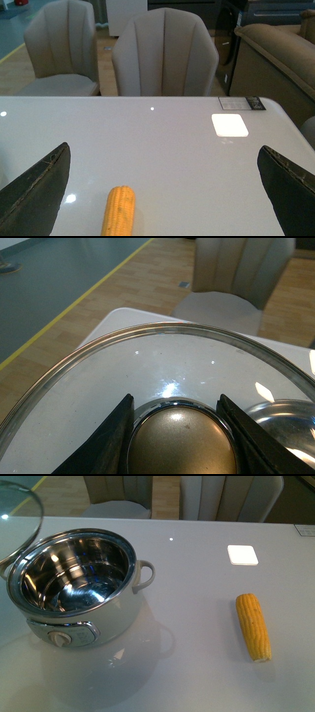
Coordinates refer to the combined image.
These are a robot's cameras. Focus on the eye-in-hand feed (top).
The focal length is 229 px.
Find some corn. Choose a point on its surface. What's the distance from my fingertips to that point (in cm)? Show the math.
Where the fingertips would meet: pixel (162, 152), depth: about 10.0 cm
Corn: pixel (118, 211), depth: about 37.1 cm
Ahead = object depth - fingertip depth = 37.1 - 10.0 = 27.1 cm
Right of the fingertips: about -5.1 cm
Down from the fingertips: about 15.8 cm
Distance = sqrt(ahead^2 + right^2 + down^2) = sqrt(27.1^2 + (-5.1)^2 + 15.8^2) = 31.8 cm
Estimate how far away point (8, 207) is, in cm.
6.4
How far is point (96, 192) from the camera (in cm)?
45.8
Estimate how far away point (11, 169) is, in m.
0.518
